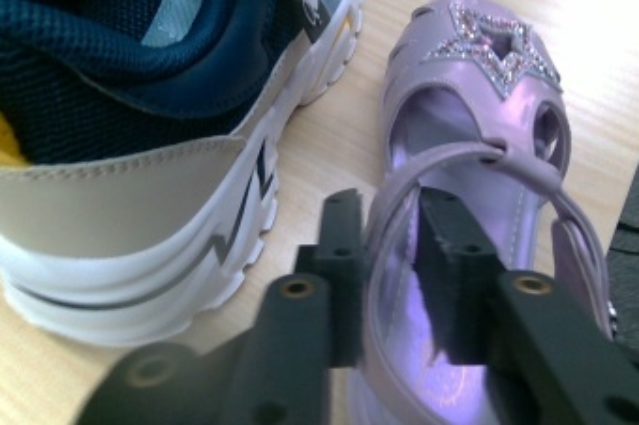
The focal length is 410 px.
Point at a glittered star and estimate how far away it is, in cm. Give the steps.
Location: (493, 42)
Edges: (458, 32), (558, 83)
Size in pixels = sqrt((558 - 458)^2 + (83 - 32)^2) = 112 px
True size: about 3.8 cm
Distance = focal length * true size / size in pixels = 410 * 3.8 / 112 = 13.9 cm
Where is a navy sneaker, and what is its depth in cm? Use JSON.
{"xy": [141, 72], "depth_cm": 7.7}
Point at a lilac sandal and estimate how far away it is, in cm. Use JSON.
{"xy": [474, 117], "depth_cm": 11.5}
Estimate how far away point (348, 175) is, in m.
0.165
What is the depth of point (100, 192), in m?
0.088
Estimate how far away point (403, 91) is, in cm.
13.9
